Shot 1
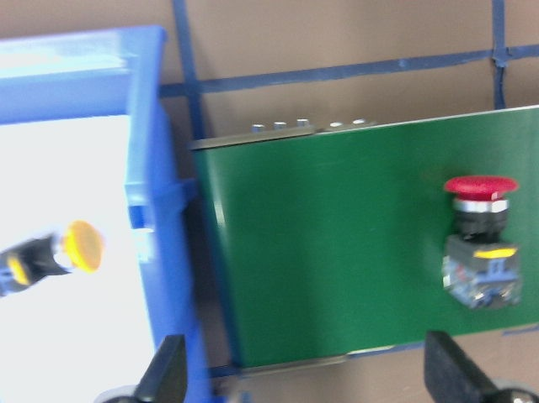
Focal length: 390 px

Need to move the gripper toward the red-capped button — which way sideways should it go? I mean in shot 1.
Right

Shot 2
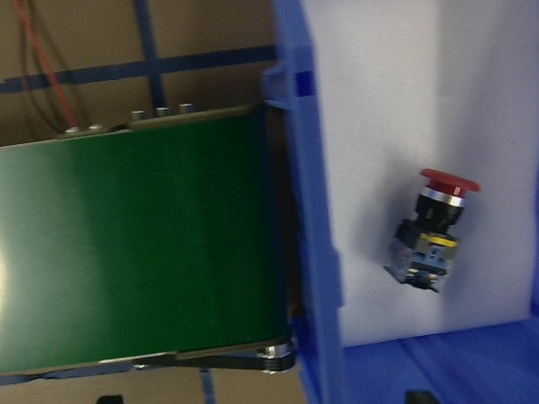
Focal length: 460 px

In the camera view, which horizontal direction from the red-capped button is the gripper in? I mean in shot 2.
Left

